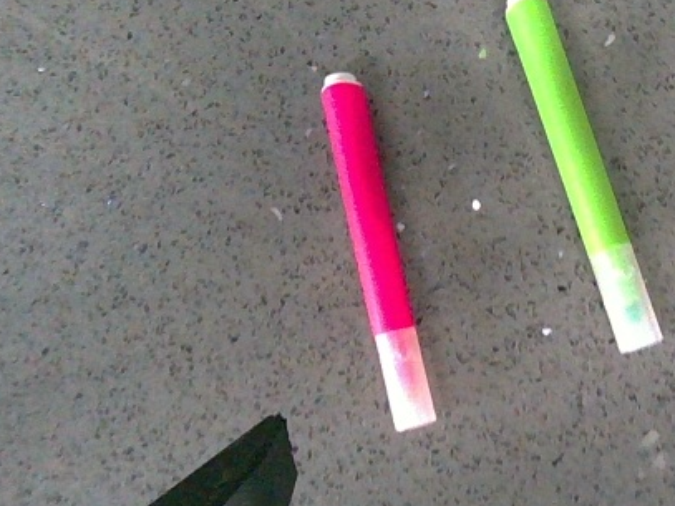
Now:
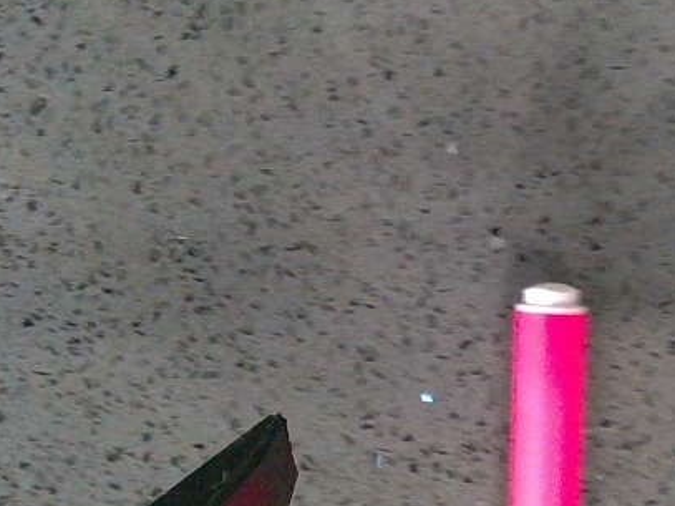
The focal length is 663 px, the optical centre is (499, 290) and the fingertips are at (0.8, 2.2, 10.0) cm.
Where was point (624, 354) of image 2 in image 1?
[399, 109]
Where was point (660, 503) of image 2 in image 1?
[443, 192]
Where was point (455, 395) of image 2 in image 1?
[309, 161]
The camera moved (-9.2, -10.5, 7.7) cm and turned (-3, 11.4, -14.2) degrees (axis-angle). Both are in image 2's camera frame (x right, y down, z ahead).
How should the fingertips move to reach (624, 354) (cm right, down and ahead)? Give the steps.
Match in image 1: (399, 109)
Lens distortion: small
With the camera's turn undone = (399, 109) rotated by (3, -11.4, 14.2) degrees = (313, 25)
Disparity in y = 25 - 354 = -329 px
Pixels from centre = 25 - 290 = -265 px
Depth = (focal length × move down - pixels from centre × move ahead) / disparity = (663 × (-10.5) - (-265) × 7.7) / (-329) = (-6961.5 - (-2040.5)) / (-329) = -4921 / (-329) = 15.0 cm
Right of the camera = (x - centre x) × depth / focal length = (624 - 499) × 15.0 / 663 = 2.8 cm
Down from the camera = (y - centre y) × depth / focal length = (354 - 290) × 15.0 / 663 = 1.4 cm
From the fingertips = (right, down, depth) - fingertips = (2.8, 1.4, 15.0) - (0.8, 2.2, 10.0) = (2.0, -0.8, 5.0) cm
Would the fingertips close on that exact spot? no
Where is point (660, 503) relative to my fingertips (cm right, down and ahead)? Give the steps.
Match in image 1: (443, 192)
Lens distortion: small
With the camera's turn undone = (443, 192) rotated by (3, -11.4, 14.2) degrees = (338, 124)
Disparity in y = 124 - 503 = -379 px
Pixels from centre = 124 - 290 = -166 px
Depth = (focal length × move down - pixels from centre × move ahead) / disparity = (663 × (-10.5) - (-166) × 7.7) / (-379) = (-6961.5 - (-1278.2)) / (-379) = -5683.3 / (-379) = 15.0 cm
Right of the camera = (x - centre x) × depth / focal length = (660 - 499) × 15.0 / 663 = 3.6 cm
Down from the camera = (y - centre y) × depth / focal length = (503 - 290) × 15.0 / 663 = 4.8 cm
From the fingertips = (right, down, depth) - fingertips = (3.6, 4.8, 15.0) - (0.8, 2.2, 10.0) = (2.8, 2.6, 5.0) cm
Would the fingertips close on that exact spot? no
